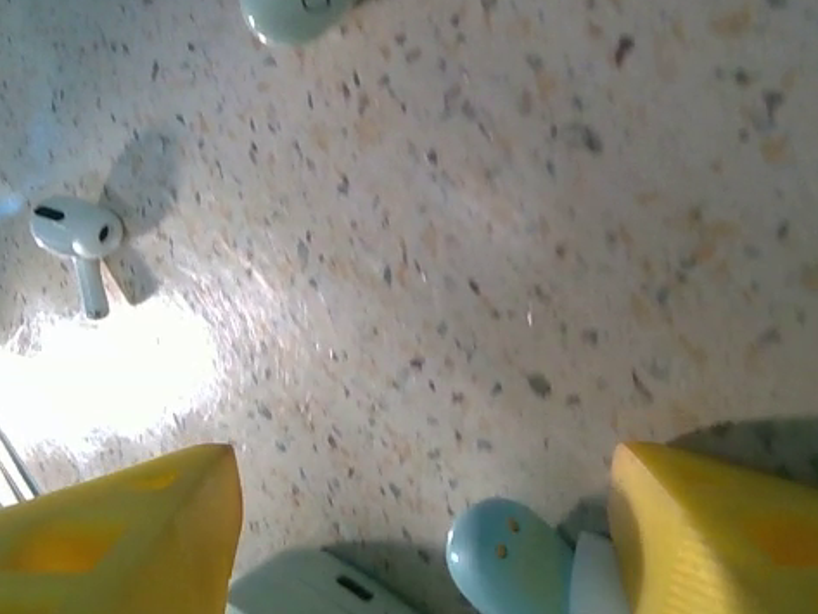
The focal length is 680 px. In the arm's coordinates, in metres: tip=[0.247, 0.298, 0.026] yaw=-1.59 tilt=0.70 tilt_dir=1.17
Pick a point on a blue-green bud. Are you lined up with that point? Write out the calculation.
Blue-green bud: at (507, 566)
Spot straight below the gripper: (491, 428)
Offset right in the image ≈ 0.012 m
Offset up in the image ≈ -0.011 m
Image right, in the arm's axes = (cos(yaw), sin(yaw)) = (cos(-1.59), sin(-1.59)) = (-0.019, -1.000)
Image up, in the arm's axes = (-sin(yaw), cos(yaw)) = (1.000, -0.019)
Move = offset right · image right + offset up · image up = 0.012 · (-0.019, -1.000) + (-0.011) · (1.000, -0.019) = (-0.011, -0.012) m
Target = tip + move = (0.247, 0.298) + (-0.011, -0.012) = (0.236, 0.286) m
Distance to move = √((-0.011)² + (-0.012)²) = 0.016 m
Lined up (within 0.02 m)? 0.016 < 0.02, so yes
